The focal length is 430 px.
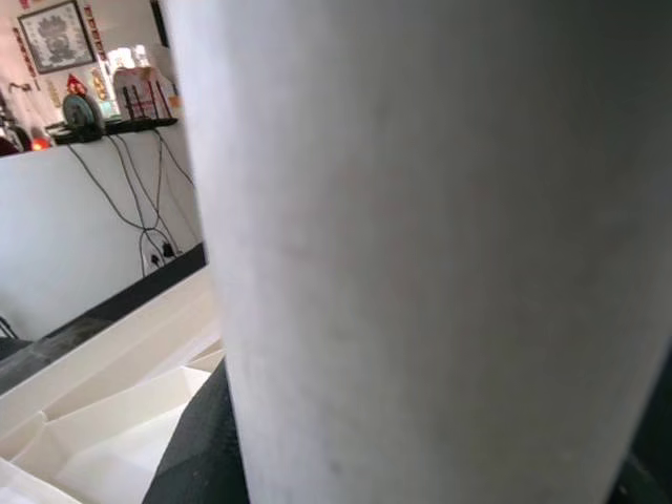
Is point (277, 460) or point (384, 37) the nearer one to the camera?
point (384, 37)

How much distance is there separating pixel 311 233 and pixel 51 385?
1.100 ft

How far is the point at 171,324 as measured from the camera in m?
0.37

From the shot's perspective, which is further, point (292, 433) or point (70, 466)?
point (70, 466)

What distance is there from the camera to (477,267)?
4.6 centimetres

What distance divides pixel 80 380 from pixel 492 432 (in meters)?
0.33

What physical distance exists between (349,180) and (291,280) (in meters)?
0.01

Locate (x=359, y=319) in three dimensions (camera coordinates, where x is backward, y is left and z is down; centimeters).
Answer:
(-5.0, -0.3, 0.8)

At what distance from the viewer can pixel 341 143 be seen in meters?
0.04

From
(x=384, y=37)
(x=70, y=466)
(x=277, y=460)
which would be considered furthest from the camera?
(x=70, y=466)

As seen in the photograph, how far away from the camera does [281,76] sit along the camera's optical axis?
0.04 meters

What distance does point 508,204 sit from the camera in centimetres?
4.4

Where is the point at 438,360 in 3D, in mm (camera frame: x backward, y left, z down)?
(-50, -12, 13)

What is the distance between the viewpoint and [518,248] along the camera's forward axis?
45 millimetres

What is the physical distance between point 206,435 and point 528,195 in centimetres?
5.8

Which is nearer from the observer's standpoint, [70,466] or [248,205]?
[248,205]

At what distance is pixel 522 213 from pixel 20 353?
465 mm

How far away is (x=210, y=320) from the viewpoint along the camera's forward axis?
37.8cm

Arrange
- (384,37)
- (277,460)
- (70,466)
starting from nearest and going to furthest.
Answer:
(384,37)
(277,460)
(70,466)

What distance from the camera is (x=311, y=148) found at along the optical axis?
0.149 ft

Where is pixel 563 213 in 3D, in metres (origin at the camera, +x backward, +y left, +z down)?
(-0.044, -0.024, -0.004)

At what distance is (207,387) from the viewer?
74mm
